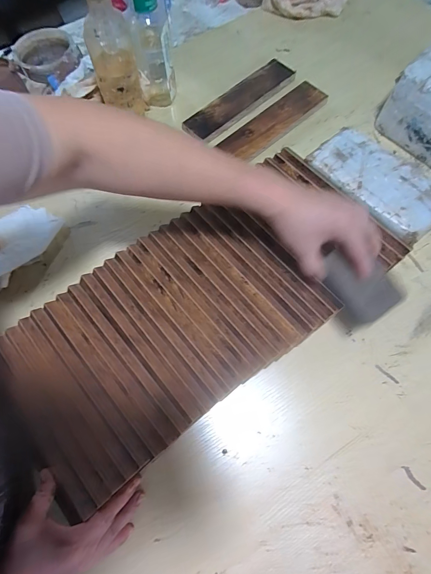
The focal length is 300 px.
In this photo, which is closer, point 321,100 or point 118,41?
point 118,41

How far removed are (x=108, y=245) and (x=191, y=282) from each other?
189 mm

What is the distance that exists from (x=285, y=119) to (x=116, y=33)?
0.309m

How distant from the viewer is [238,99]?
2.003 ft

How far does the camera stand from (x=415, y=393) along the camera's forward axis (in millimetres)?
414

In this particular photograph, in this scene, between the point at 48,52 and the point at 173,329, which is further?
the point at 48,52

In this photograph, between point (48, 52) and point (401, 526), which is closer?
point (401, 526)

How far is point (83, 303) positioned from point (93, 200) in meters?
0.221

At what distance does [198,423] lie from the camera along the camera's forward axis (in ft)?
1.290

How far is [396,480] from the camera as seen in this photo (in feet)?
1.225

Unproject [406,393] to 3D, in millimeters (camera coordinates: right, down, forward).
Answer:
(258, 149, 414)

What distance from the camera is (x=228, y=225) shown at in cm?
45.0

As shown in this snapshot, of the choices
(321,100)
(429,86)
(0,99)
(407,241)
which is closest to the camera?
(0,99)

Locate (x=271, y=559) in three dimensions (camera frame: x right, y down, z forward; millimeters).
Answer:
(66, 324, 335)

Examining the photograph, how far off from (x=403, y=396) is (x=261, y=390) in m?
0.192

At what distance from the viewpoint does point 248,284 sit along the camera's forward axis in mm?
417

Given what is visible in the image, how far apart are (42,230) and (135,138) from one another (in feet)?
1.018

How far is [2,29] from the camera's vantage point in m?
1.083

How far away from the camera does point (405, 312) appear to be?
46.1cm

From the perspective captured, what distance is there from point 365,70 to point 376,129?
129 millimetres

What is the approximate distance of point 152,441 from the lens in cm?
33.8

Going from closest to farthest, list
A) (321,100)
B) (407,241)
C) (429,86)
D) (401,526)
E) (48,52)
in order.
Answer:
1. (401,526)
2. (407,241)
3. (429,86)
4. (321,100)
5. (48,52)

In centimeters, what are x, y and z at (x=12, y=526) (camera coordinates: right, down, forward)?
(-21.8, 25.7, 29.4)
